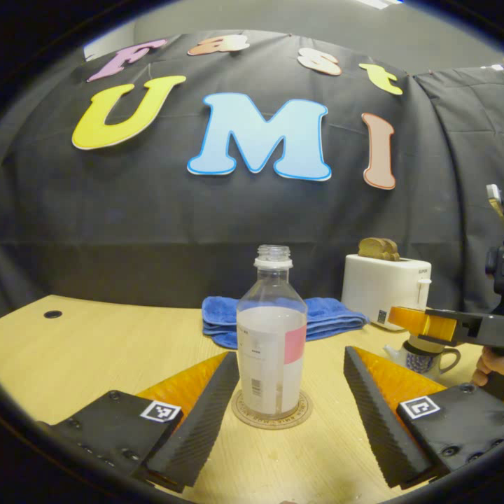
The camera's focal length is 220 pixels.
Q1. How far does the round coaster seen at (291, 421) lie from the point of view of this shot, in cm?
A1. 18.2 cm

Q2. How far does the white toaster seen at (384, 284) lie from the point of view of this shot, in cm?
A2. 45.6 cm

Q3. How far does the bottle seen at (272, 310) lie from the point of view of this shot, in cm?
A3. 16.5 cm

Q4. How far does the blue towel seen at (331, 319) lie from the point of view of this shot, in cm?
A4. 44.3 cm

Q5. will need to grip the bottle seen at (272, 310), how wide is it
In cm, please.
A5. 5.5 cm

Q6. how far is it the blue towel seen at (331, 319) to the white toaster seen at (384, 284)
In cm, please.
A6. 14.7 cm

